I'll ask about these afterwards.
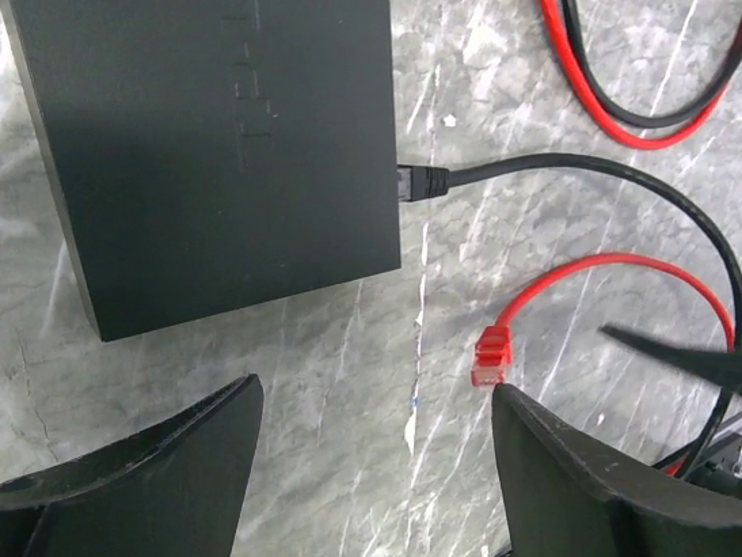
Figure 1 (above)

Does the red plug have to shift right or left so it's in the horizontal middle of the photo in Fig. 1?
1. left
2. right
1. left

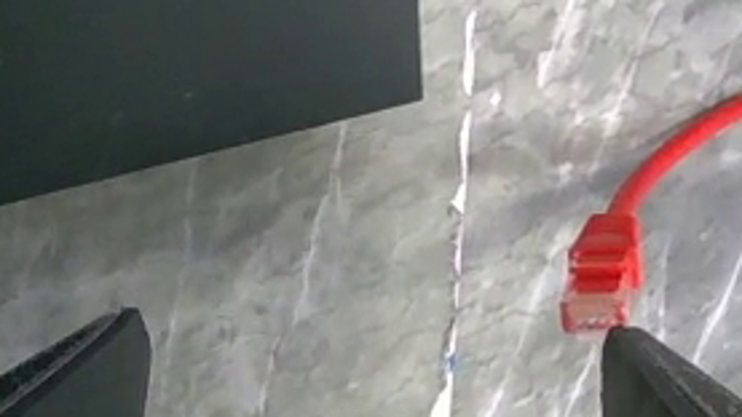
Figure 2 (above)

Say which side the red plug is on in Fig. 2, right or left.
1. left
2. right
2. right

